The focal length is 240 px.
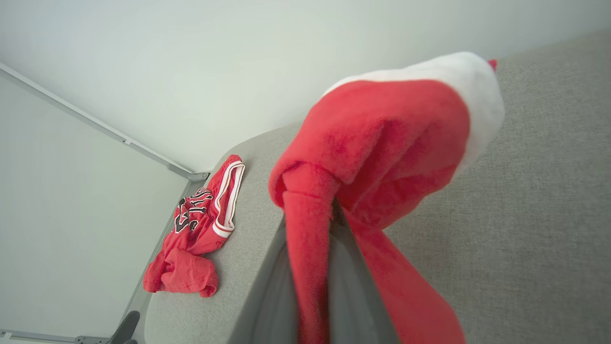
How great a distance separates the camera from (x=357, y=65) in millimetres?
445

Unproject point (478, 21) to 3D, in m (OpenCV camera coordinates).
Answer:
(0.249, -0.216, 0.328)

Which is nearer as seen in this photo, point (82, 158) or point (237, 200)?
point (237, 200)

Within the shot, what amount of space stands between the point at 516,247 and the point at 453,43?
33.7 cm

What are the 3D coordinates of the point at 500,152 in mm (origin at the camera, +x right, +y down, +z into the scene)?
(168, -16, 199)

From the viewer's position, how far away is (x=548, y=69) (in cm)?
21.1

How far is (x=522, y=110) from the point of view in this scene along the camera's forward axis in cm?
20.6

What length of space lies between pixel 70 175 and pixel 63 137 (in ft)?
0.477

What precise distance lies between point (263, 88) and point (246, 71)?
5.4 cm

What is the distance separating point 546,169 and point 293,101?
48.7cm

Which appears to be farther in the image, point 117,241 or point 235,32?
point 117,241

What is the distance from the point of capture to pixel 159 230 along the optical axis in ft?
3.426

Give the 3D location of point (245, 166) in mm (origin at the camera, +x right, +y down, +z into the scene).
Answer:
(-116, -9, 456)

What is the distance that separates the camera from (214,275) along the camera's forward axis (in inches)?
12.97

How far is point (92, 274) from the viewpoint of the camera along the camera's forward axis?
85.2cm

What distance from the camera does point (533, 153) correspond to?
18.3 centimetres

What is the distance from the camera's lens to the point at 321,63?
1.515ft

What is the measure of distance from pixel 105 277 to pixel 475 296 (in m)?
1.193

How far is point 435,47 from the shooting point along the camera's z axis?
1.231ft

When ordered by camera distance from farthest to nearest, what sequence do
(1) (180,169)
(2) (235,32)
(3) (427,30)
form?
(1) (180,169)
(2) (235,32)
(3) (427,30)

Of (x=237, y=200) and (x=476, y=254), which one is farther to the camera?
(x=237, y=200)

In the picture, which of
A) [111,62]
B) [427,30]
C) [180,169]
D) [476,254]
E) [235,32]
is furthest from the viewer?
[180,169]

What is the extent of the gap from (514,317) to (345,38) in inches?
16.59
